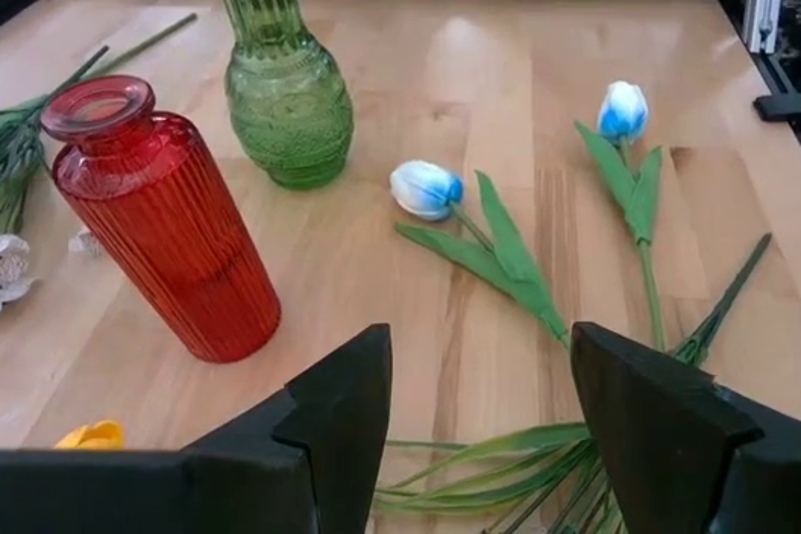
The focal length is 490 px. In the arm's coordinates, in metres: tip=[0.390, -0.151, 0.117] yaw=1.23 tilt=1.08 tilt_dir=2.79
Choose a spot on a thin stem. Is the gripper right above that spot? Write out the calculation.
Thin stem: at (454, 207)
Going straight down, the gripper lands at: (453, 509)
Error right in the picture ≈ 0.004 m
Error up in the picture ≈ 0.168 m
Picture right, in the arm's axes = (cos(yaw), sin(yaw)) = (cos(1.23), sin(1.23)) = (0.334, 0.942)
Picture up, in the arm's axes = (-sin(yaw), cos(yaw)) = (-0.942, 0.334)
Move = error right × picture right + error up × picture up = 0.004 × (0.334, 0.942) + 0.168 × (-0.942, 0.334) = (-0.157, 0.060) m
New position = tip + move = (0.390, -0.151) + (-0.157, 0.060) = (0.233, -0.091) m
Distance to move = √((-0.157)² + 0.060²) = 0.168 m
Lined up (within 0.02 m)? 0.168 ≥ 0.02, so no
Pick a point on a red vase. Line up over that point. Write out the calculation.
Red vase: at (137, 178)
Going straight down, the gripper lands at: (453, 509)
Error right in the picture ≈ -0.112 m
Error up in the picture ≈ 0.076 m
Picture right, in the arm's axes = (cos(yaw), sin(yaw)) = (cos(1.23), sin(1.23)) = (0.334, 0.942)
Picture up, in the arm's axes = (-sin(yaw), cos(yaw)) = (-0.942, 0.334)
Move = error right × picture right + error up × picture up = -0.112 × (0.334, 0.942) + 0.076 × (-0.942, 0.334) = (-0.109, -0.080) m
New position = tip + move = (0.390, -0.151) + (-0.109, -0.080) = (0.281, -0.231) m
Distance to move = √((-0.109)² + (-0.080)²) = 0.135 m
Lined up to begin with (within 0.02 m)? 0.135 ≥ 0.02, so no
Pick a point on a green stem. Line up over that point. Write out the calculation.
Green stem: at (643, 245)
Going straight down, the gripper lands at: (453, 509)
Error right in the picture ≈ 0.112 m
Error up in the picture ≈ 0.137 m
Picture right, in the arm's axes = (cos(yaw), sin(yaw)) = (cos(1.23), sin(1.23)) = (0.334, 0.942)
Picture up, in the arm's axes = (-sin(yaw), cos(yaw)) = (-0.942, 0.334)
Move = error right × picture right + error up × picture up = 0.112 × (0.334, 0.942) + 0.137 × (-0.942, 0.334) = (-0.092, 0.151) m
New position = tip + move = (0.390, -0.151) + (-0.092, 0.151) = (0.298, 0.000) m
Distance to move = √((-0.092)² + 0.151²) = 0.177 m
Lined up to begin with (within 0.02 m)? 0.177 ≥ 0.02, so no
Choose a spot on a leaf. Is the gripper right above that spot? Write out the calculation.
Leaf: at (616, 175)
Going straight down, the gripper lands at: (453, 509)
Error right in the picture ≈ 0.106 m
Error up in the picture ≈ 0.188 m
Picture right, in the arm's axes = (cos(yaw), sin(yaw)) = (cos(1.23), sin(1.23)) = (0.334, 0.942)
Picture up, in the arm's axes = (-sin(yaw), cos(yaw)) = (-0.942, 0.334)
Move = error right × picture right + error up × picture up = 0.106 × (0.334, 0.942) + 0.188 × (-0.942, 0.334) = (-0.142, 0.163) m
New position = tip + move = (0.390, -0.151) + (-0.142, 0.163) = (0.248, 0.012) m
Distance to move = √((-0.142)² + 0.163²) = 0.216 m
Lined up (within 0.02 m)? 0.216 ≥ 0.02, so no
